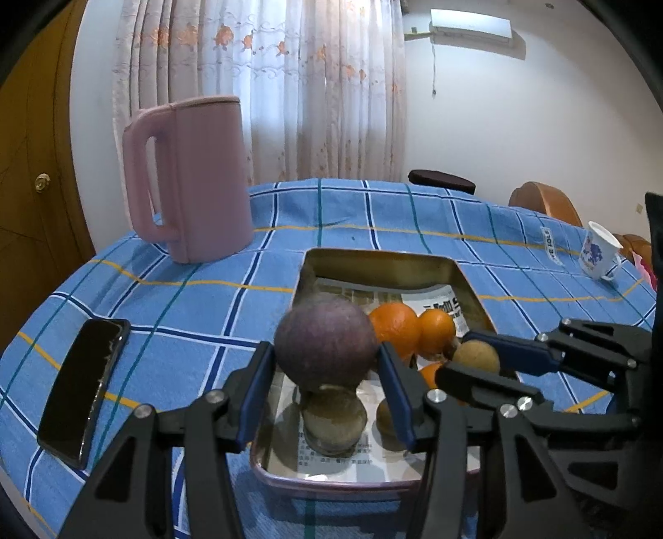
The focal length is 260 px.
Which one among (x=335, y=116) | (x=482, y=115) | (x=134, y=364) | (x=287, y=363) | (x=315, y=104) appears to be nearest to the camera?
(x=287, y=363)

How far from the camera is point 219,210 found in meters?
0.293

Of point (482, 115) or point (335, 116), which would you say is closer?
point (335, 116)

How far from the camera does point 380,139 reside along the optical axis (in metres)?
1.828

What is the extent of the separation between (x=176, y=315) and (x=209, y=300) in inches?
1.51

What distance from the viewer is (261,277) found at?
0.904 ft

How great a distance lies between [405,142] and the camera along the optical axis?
220.8 centimetres

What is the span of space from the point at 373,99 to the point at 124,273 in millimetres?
2101

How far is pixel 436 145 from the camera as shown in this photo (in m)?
2.080

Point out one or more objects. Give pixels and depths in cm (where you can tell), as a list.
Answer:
- metal tray [383,258]: 23.9 cm
- dark purple mangosteen [325,346]: 9.4 cm
- dark stool [441,182]: 176.3 cm
- black phone [83,385]
- blue checked tablecloth [199,314]: 22.1 cm
- pink jug [192,178]: 25.3 cm

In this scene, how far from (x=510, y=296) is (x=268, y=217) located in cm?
37.8

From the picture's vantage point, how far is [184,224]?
27.6 centimetres

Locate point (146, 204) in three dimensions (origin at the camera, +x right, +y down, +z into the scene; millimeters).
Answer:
(-194, -87, 218)

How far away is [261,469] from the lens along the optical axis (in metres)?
0.082

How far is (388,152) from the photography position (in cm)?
199.8

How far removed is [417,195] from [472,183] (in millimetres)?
1888

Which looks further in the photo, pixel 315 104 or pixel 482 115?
pixel 482 115

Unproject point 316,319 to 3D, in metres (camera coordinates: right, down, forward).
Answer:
(-0.003, 0.014, 0.098)
